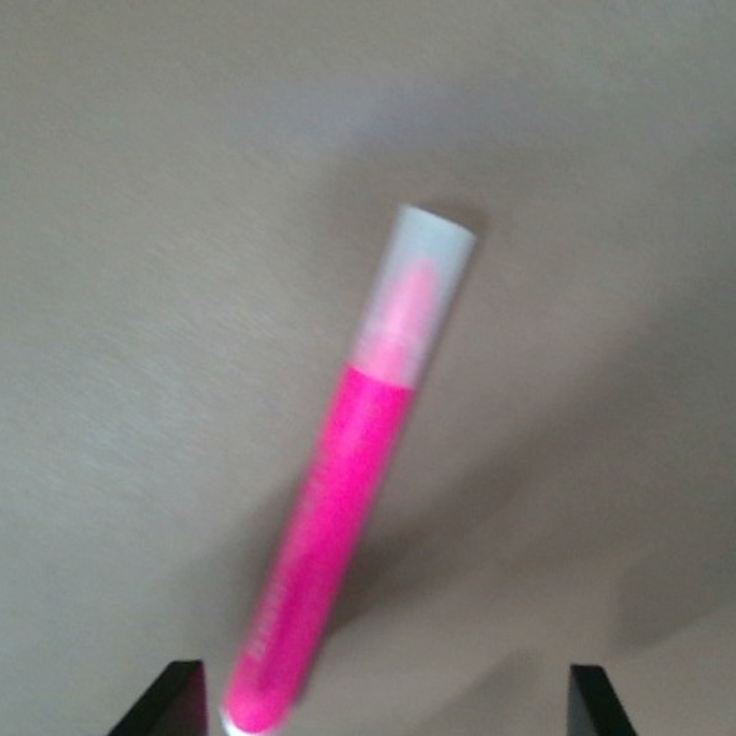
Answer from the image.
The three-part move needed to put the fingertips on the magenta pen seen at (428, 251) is 0.8 centimetres to the right, 9.9 centimetres up and 1.0 centimetres back.
